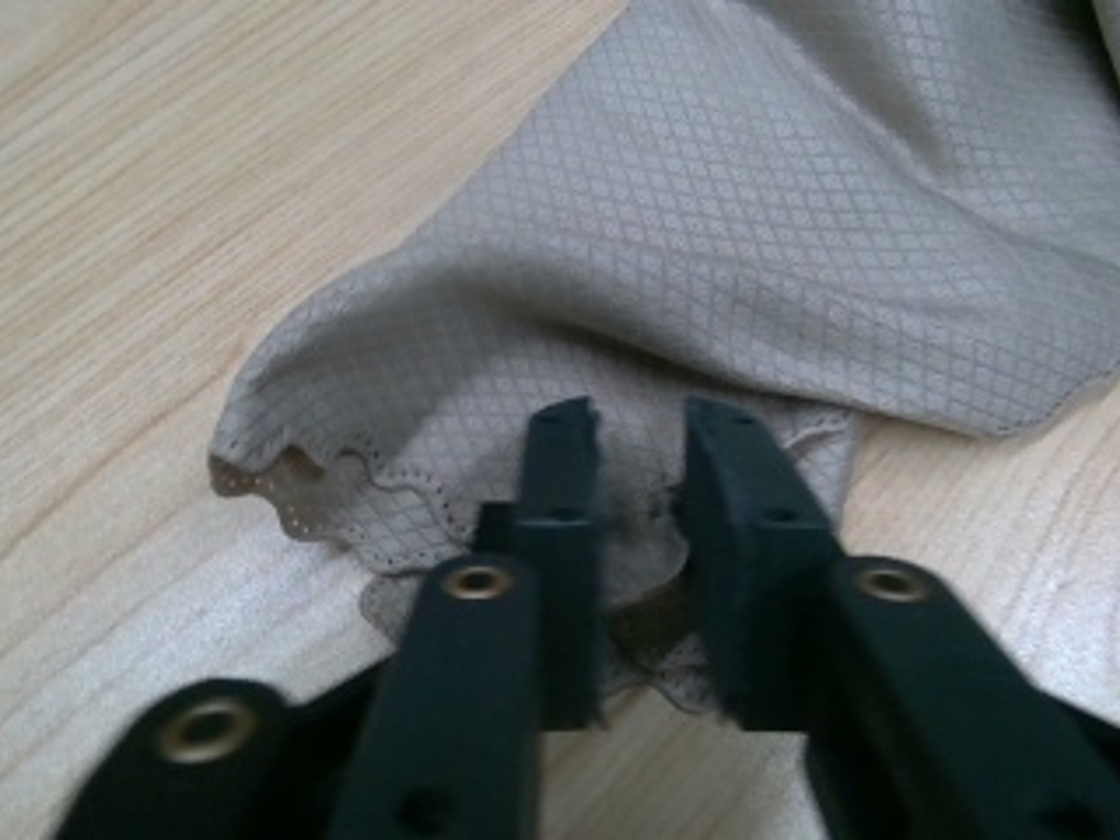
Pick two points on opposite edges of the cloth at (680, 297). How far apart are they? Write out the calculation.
True size ≈ 7.3 cm
Edge pixels: (536, 108), (837, 503)
Size in the image = √((837 - 536)² + (503 - 108)²) = 497 px
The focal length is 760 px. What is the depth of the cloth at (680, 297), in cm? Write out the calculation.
Distance from the camera = focal length × true size / size in the image = 760 × 7.3 / 497 = 11.2 cm
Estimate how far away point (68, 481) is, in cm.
11.9
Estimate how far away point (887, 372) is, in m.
0.096
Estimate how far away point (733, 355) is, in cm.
9.5
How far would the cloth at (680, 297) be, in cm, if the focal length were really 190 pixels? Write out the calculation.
Distance from the camera = focal length × true size / size in the image = 190 × 7.3 / 497 = 2.8 cm
